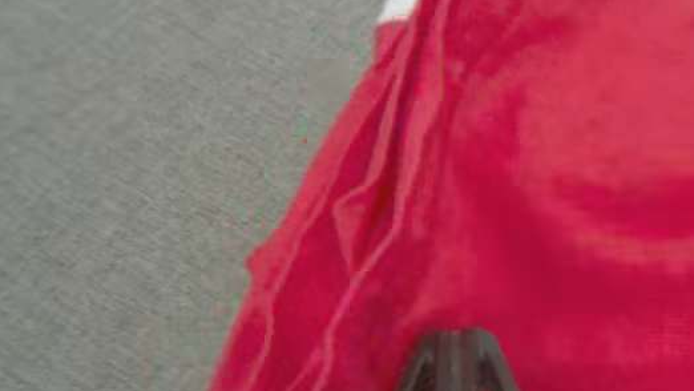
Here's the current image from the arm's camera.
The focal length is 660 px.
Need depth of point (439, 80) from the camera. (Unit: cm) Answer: 12.0 cm.
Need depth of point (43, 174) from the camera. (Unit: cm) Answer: 17.0 cm.
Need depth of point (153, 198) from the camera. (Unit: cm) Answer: 16.3 cm.
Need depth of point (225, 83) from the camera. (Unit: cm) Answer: 18.6 cm.
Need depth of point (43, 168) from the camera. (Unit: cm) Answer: 17.2 cm.
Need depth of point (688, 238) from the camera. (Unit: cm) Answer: 11.2 cm.
